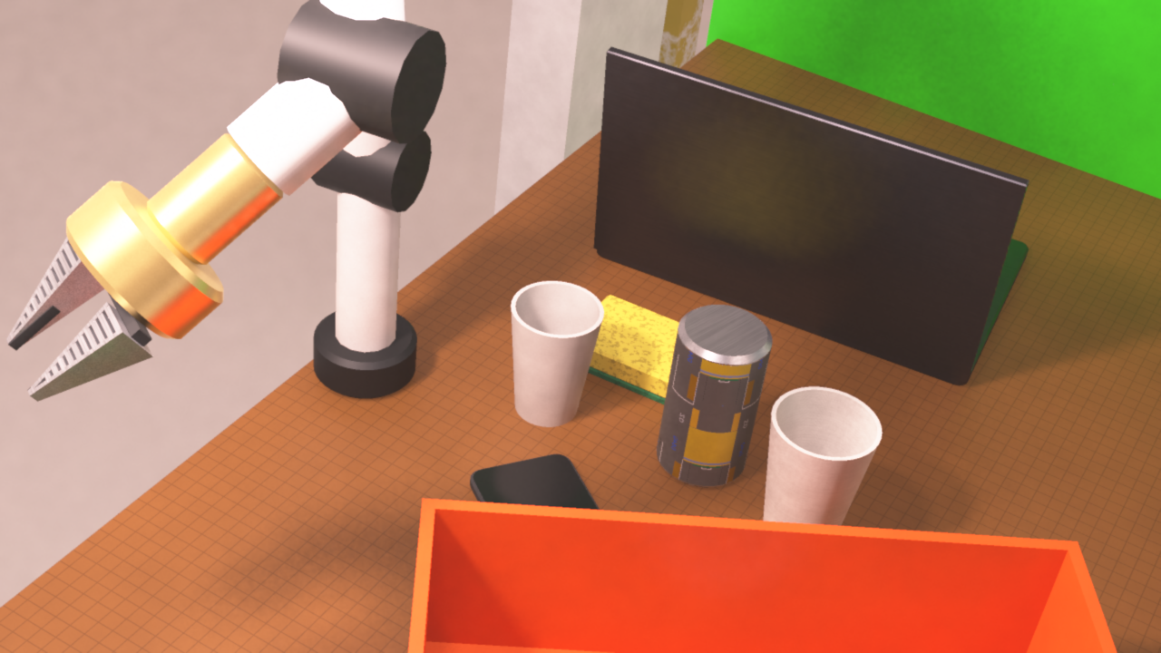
Determine the distance from the spot at x=546, y=561 to the laptop near x=804, y=217. A rough figure will do.
=> approximately 40 centimeters
Determine the distance from the cup near x=550, y=356 to the can near x=713, y=394. A rough figure will do.
=> approximately 12 centimeters
Determine the distance from the spot at x=913, y=652 to the spot at x=348, y=151. A rough figure will do.
=> approximately 50 centimeters
Determine the distance from the spot at x=1104, y=276 to the spot at x=452, y=139. A rough figure will do.
=> approximately 185 centimeters
Determine the distance from the spot at x=1159, y=217 to the spot at x=385, y=537. A rough figure will do.
=> approximately 84 centimeters
how far away is the laptop near x=804, y=217 from the camera in this shot
A rough figure will do.
=> approximately 126 centimeters
Let me know the depth of the spot at x=546, y=561. A rough figure will do.
=> approximately 99 centimeters
Which object, the cup near x=550, y=356 or the spot at x=1159, y=217, has more distance to the camera?
=> the spot at x=1159, y=217
